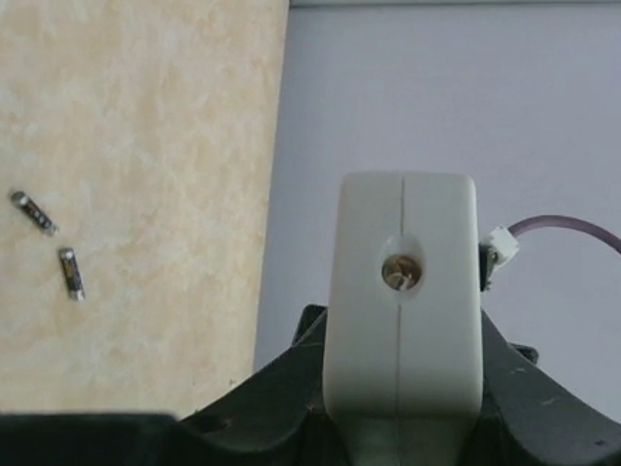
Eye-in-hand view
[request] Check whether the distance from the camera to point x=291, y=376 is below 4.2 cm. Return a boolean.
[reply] false
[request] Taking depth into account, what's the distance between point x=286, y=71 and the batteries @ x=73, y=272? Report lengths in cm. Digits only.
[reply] 55.1
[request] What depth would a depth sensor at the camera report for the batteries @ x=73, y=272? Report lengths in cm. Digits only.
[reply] 51.3
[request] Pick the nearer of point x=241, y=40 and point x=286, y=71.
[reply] point x=241, y=40
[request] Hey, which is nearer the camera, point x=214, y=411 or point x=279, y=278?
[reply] point x=214, y=411
